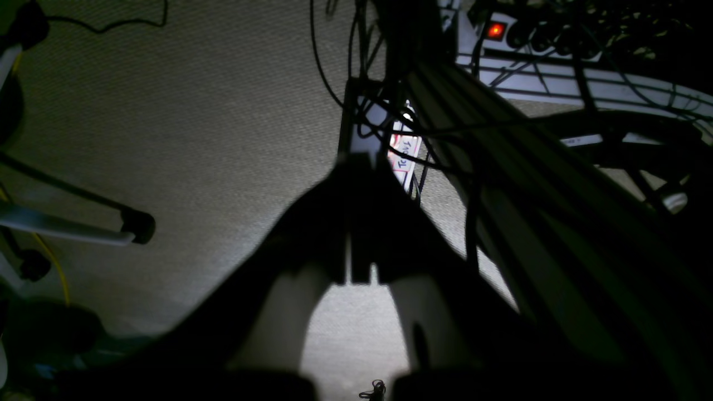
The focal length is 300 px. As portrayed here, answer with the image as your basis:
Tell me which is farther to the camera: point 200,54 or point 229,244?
point 229,244

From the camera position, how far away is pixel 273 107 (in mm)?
584

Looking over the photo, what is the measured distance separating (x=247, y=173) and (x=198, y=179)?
0.381ft

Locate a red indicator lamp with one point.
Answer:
(495, 30)

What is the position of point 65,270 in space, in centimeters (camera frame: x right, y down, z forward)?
(-84.8, 19.0, 85.0)

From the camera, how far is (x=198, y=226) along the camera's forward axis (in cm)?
75.5

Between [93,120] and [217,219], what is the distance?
31.4 centimetres

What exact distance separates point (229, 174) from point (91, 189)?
34.1cm

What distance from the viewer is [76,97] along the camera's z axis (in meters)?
0.585

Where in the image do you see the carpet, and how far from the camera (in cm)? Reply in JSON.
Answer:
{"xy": [223, 140], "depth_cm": 62.5}

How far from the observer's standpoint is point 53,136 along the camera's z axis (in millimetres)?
630

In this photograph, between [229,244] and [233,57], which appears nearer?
[233,57]

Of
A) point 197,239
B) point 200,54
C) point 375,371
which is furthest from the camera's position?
point 375,371

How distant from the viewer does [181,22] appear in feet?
1.674

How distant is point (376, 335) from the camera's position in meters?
1.010

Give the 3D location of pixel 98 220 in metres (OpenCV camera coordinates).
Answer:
(-0.658, 0.041, 0.747)

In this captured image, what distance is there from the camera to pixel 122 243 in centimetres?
73.1

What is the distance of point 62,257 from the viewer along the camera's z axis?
2.698 feet

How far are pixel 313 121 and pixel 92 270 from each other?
797mm
